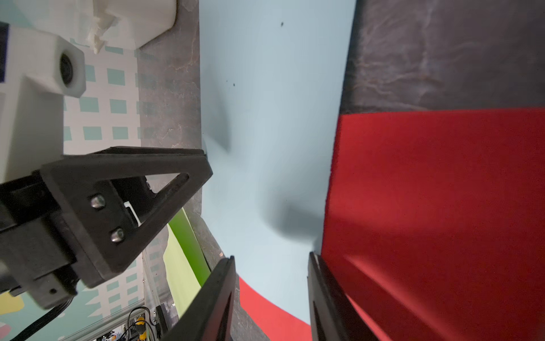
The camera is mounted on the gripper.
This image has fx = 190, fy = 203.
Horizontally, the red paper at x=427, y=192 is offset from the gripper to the right.
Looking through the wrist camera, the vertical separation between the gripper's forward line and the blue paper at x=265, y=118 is 60 mm up.
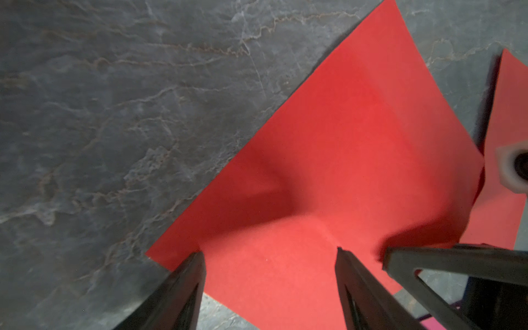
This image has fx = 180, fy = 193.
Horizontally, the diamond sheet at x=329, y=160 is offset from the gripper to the right.
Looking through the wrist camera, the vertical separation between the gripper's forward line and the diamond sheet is 34 mm up.
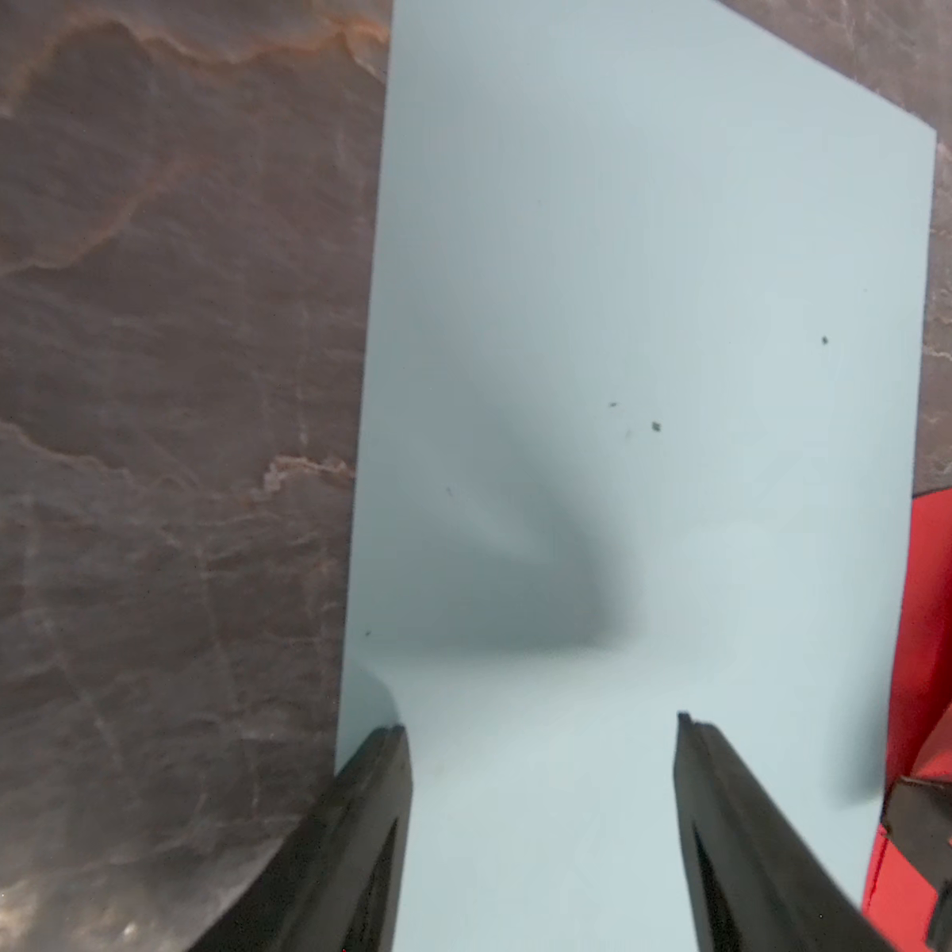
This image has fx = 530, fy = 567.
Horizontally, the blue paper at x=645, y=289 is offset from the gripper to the right.
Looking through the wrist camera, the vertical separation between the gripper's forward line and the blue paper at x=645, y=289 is 68 mm up.
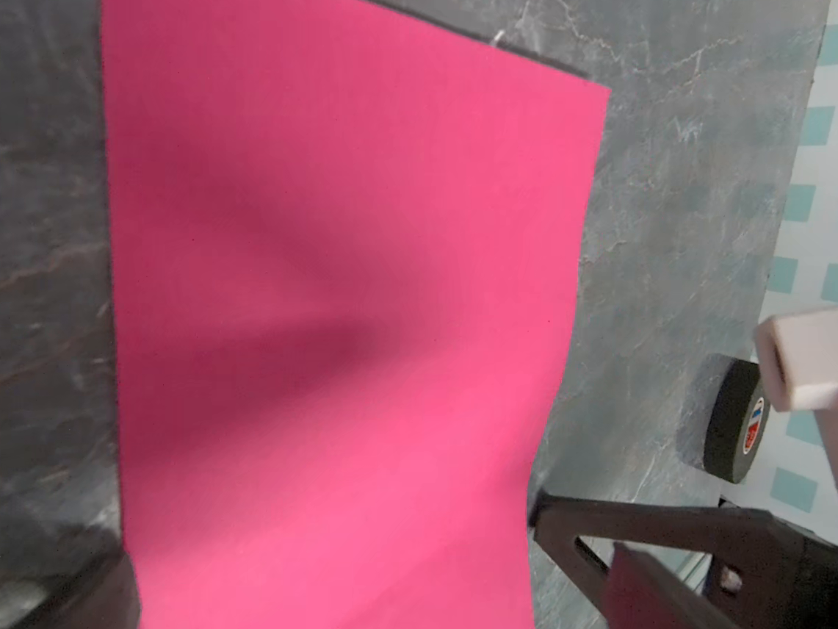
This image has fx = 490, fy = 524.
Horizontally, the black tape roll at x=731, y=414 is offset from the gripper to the right.
